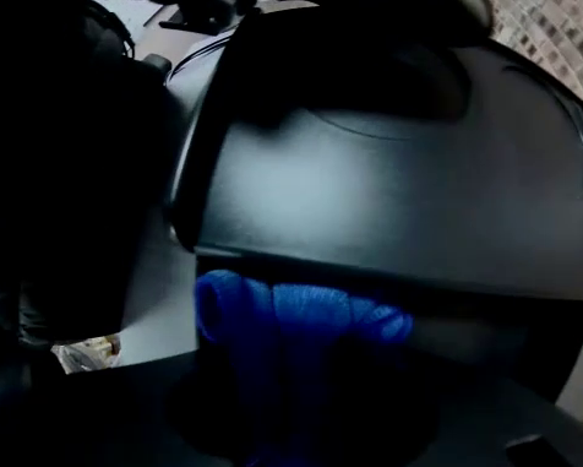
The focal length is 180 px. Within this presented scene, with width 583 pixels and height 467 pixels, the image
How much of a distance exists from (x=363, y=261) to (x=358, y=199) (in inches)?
0.85

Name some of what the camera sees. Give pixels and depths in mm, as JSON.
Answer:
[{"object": "blue cloth", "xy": [300, 314], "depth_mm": 89}]

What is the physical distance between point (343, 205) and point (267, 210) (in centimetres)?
2.8

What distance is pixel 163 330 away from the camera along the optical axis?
15.6cm

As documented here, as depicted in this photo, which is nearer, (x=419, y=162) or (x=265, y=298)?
(x=419, y=162)

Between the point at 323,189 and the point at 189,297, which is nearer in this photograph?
the point at 323,189

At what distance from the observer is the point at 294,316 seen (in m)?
0.09

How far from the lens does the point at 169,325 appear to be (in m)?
0.15

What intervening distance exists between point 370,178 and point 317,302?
0.205 feet

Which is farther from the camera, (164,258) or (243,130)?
(164,258)

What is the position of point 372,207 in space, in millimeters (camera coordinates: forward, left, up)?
(60, -28, 9)

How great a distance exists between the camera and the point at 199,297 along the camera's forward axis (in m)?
0.08

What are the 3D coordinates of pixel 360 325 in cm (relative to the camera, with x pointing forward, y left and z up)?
(9.0, -3.8, -5.0)

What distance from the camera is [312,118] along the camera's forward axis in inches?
2.66

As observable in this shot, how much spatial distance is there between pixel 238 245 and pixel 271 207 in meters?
0.02

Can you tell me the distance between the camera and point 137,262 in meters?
0.17

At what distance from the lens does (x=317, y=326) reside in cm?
8.7

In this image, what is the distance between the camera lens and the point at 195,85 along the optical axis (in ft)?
0.62
